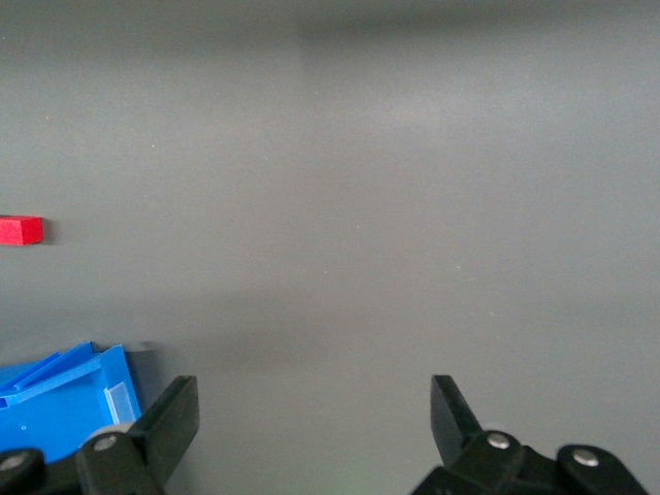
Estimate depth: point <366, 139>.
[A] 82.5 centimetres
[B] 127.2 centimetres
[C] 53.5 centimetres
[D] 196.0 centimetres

C

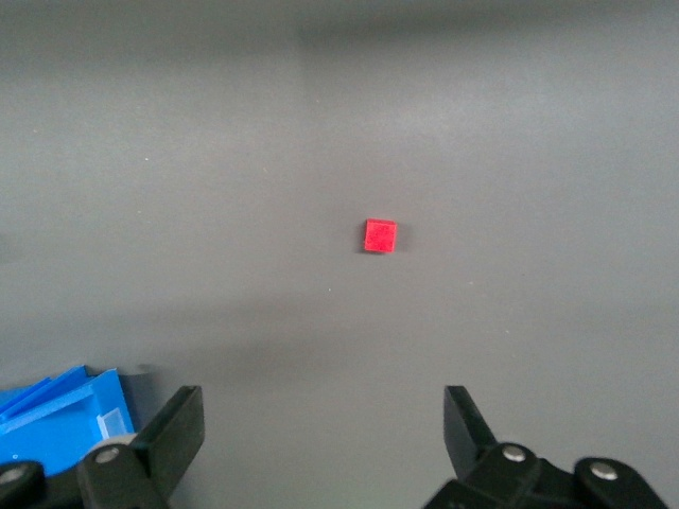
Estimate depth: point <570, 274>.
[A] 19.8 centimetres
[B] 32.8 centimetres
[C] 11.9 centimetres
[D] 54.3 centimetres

D

